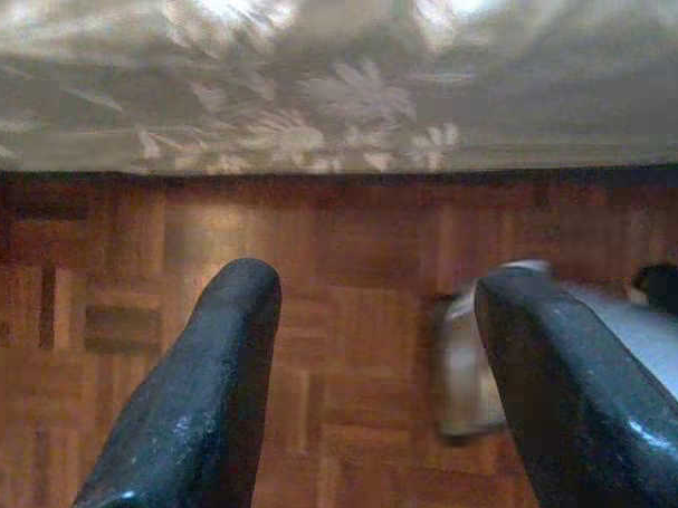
Prompt: Relative to the surface at (x=374, y=302), how far back does the surface at (x=28, y=323) sit? In centimeters, please. A rough figure will do. Answer in JSON.
Response: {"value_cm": 10}

Prompt: From this vantage point, how far off is the surface at (x=334, y=492)? In centimeters, please. A rough figure will do. Answer in JSON.
Response: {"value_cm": 68}

Prompt: Between the surface at (x=374, y=302) and the surface at (x=326, y=412), what's the distance? In centimeters, please. A rough figure will do. Answer in JSON.
Response: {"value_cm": 19}

Prompt: I want to know how far the surface at (x=355, y=72) is from the camera. In centimeters, please. A rough figure will do. Answer in JSON.
Response: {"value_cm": 28}

Prompt: From where this photo was taken, how far away is the surface at (x=326, y=412)? In centimeters, please. A rough figure will do. Answer in JSON.
Response: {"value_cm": 68}

Prompt: camera to the surface at (x=34, y=47) distance pls
In centimeters, please. A rough figure will do. Answer in JSON.
Response: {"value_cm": 28}

